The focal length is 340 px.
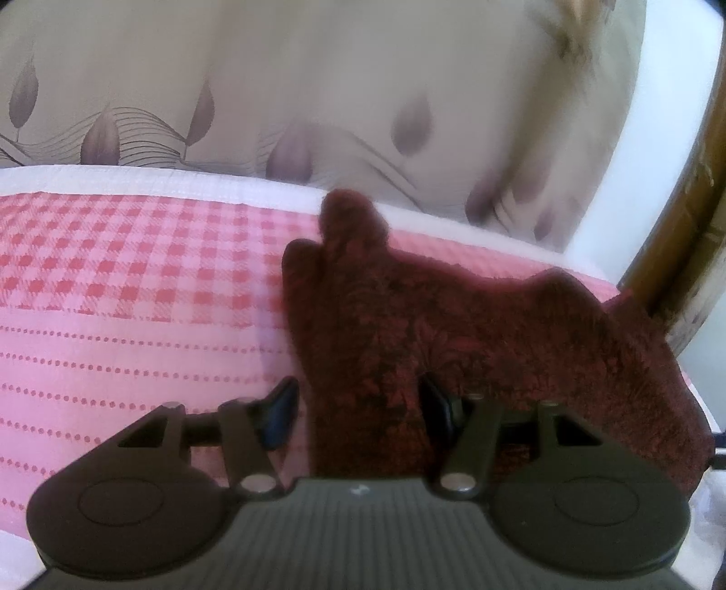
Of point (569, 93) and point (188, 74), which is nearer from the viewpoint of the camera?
point (188, 74)

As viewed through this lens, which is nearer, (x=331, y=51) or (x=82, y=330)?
(x=82, y=330)

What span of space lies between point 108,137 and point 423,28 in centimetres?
38.1

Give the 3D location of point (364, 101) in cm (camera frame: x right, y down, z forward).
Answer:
(0.3, -23.0, 33.6)

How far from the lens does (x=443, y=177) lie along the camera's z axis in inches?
16.82

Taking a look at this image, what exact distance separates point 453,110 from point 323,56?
174 mm

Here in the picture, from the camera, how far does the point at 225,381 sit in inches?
6.27

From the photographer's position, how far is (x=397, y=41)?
0.290 m

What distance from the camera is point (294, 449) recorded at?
0.144 meters

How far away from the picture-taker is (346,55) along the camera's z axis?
0.960 feet

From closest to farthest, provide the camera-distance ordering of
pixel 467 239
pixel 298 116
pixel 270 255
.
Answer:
pixel 270 255, pixel 298 116, pixel 467 239

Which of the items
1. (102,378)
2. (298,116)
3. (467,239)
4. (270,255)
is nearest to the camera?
(102,378)

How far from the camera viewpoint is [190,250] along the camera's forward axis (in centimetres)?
22.6

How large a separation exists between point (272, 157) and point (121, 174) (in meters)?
0.176

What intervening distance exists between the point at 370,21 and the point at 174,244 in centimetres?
30.2

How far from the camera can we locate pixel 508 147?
413 mm

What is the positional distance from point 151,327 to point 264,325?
6.9 centimetres

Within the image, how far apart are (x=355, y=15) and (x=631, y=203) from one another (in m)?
0.713

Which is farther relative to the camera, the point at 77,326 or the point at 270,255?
the point at 270,255

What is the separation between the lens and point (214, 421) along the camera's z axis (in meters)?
0.082

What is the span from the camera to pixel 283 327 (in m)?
0.202

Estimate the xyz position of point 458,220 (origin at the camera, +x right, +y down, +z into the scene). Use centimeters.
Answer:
(14.1, -12.2, 47.4)

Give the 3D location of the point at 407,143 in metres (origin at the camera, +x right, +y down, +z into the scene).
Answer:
(0.057, -0.199, 0.384)
